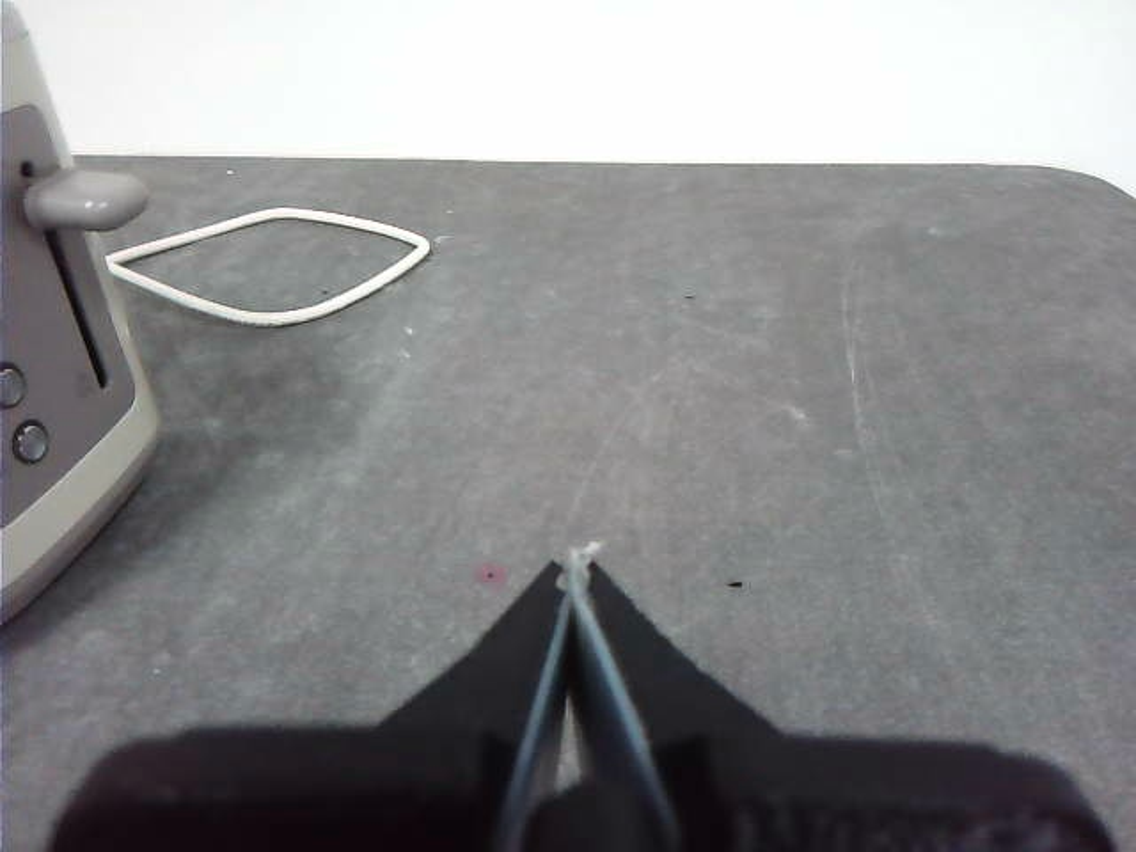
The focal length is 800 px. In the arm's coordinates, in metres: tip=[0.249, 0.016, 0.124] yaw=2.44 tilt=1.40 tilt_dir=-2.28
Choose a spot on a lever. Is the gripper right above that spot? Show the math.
Lever: at (77, 197)
Going straight down, the gripper lands: below the picture
Error right in the picture ≈ -0.151 m
Error up in the picture ≈ 0.140 m
Picture right, in the arm's axes = (cos(yaw), sin(yaw)) = (cos(2.44), sin(2.44)) = (-0.764, 0.645)
Picture up, in the arm's axes = (-sin(yaw), cos(yaw)) = (-0.645, -0.764)
Move = error right * picture right + error up * picture up = -0.151 * (-0.764, 0.645) + 0.140 * (-0.645, -0.764) = (0.025, -0.204) m
Target = tip + move = (0.249, 0.016) + (0.025, -0.204) = (0.274, -0.188) m
Length of the move = sqrt(0.025^2 + (-0.204)^2) = 0.206 m
Lined up (within 0.02 m)? 0.206 >= 0.02, so no
